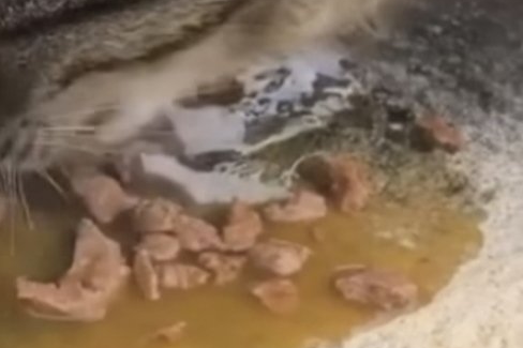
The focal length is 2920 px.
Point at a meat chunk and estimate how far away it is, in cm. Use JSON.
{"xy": [81, 281], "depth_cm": 57.3}
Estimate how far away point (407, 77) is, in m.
0.608
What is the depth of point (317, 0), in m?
0.592
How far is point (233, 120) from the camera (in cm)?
59.9
